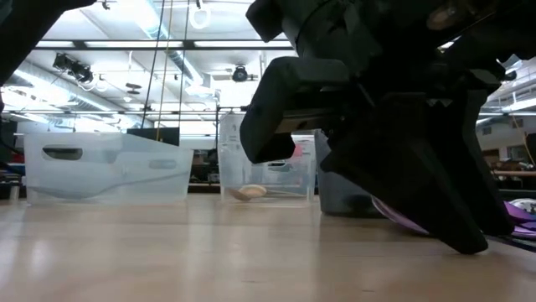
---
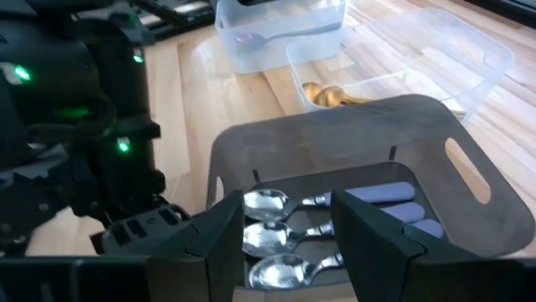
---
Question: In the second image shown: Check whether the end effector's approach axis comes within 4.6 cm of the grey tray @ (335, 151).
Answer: no

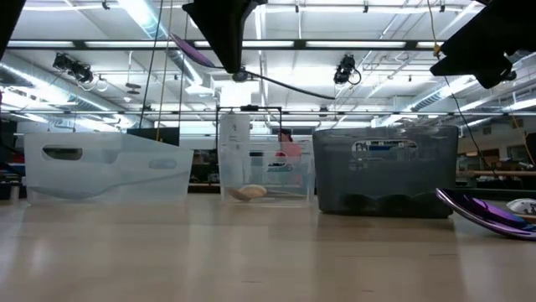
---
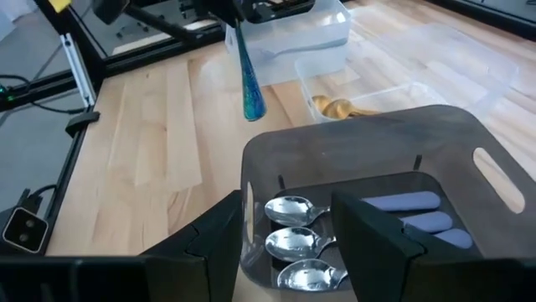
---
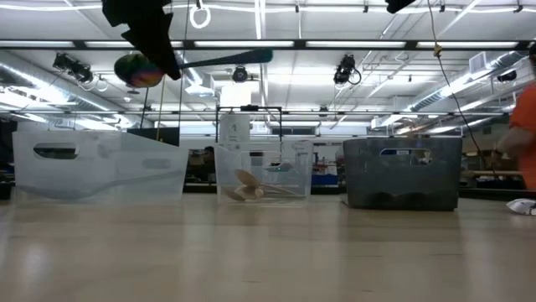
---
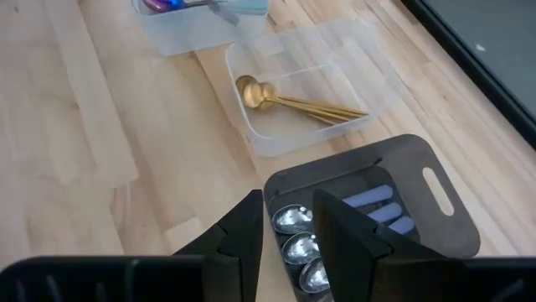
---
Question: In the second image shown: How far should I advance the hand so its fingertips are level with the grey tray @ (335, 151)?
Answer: 15.6 cm

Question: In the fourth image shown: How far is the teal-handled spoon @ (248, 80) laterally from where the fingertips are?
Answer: left: 2.6 cm

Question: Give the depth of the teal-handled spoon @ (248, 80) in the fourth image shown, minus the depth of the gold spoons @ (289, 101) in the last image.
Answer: -15.3 cm

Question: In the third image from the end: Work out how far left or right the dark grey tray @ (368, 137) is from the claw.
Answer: right: 8.7 cm

